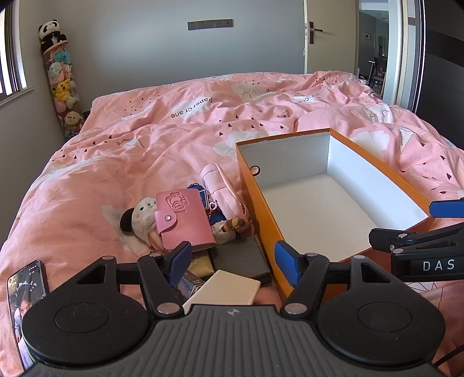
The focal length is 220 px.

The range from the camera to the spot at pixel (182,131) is 0.636 m.
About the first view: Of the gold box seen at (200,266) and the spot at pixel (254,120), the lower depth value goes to the gold box seen at (200,266).
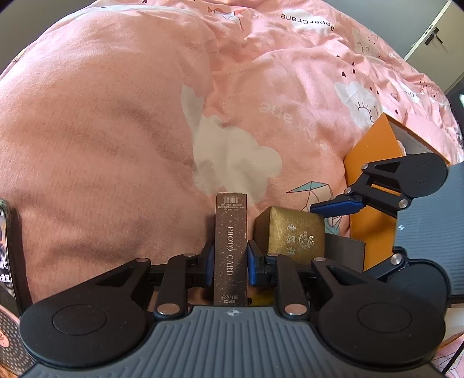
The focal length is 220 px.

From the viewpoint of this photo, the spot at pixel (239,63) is 0.292 m away.
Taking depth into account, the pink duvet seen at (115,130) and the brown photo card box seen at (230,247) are 0.105 m apart.
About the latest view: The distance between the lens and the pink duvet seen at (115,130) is 0.106 m.
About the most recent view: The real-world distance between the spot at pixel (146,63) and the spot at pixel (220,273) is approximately 0.162 m.
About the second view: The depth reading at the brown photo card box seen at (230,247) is 0.147 m.
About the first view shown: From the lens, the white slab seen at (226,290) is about 0.221 m away.
